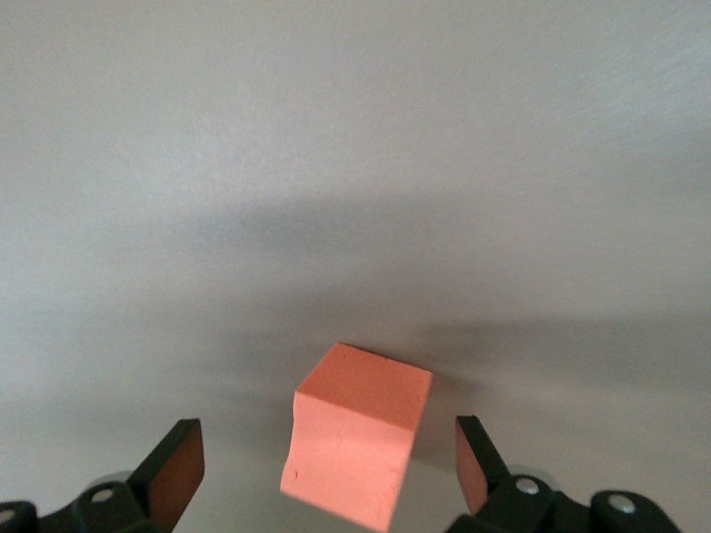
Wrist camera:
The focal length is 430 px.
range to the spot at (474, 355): 25.1 cm
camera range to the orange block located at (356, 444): 20.0 cm
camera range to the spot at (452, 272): 24.3 cm
